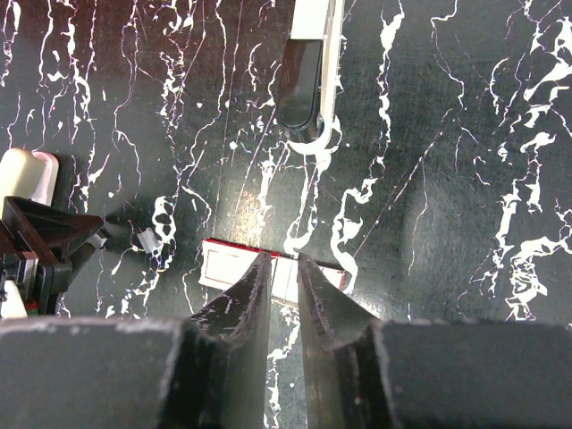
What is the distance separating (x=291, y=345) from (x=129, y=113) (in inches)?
10.31

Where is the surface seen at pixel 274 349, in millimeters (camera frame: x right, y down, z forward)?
(-13, 117, 312)

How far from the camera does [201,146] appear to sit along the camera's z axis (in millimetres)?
314

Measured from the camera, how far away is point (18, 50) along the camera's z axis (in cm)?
35.5

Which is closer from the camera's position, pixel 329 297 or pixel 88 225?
pixel 329 297

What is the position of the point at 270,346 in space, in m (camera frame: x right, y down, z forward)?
(-0.017, 0.115, 0.313)

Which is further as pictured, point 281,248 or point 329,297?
point 281,248

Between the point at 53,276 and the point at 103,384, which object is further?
the point at 53,276

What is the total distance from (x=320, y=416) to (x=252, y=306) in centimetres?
3.0

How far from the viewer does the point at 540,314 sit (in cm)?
25.9

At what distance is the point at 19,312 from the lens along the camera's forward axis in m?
0.216

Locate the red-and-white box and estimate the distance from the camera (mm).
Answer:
[225, 265], 306 mm

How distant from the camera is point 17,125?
362 mm

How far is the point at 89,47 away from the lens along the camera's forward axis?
335mm

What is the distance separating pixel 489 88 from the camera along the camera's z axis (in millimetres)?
256

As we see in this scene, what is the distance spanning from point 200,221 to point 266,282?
0.221m

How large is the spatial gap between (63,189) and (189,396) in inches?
15.23

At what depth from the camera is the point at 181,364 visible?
0.036 meters
